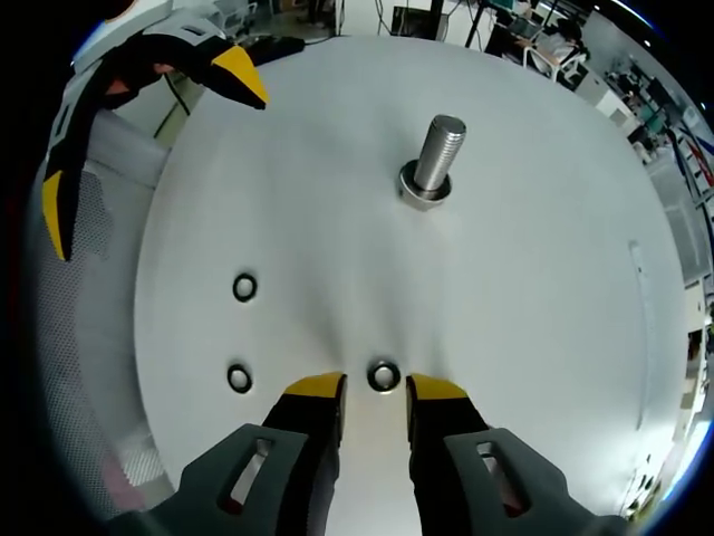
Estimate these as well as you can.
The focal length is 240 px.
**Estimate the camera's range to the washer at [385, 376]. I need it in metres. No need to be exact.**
0.12

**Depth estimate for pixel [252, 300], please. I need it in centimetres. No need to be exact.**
13

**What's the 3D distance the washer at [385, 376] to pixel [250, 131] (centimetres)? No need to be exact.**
23

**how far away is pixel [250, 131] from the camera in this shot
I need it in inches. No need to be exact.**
7

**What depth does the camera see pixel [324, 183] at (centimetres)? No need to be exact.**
16

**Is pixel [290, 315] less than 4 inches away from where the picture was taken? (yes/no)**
no

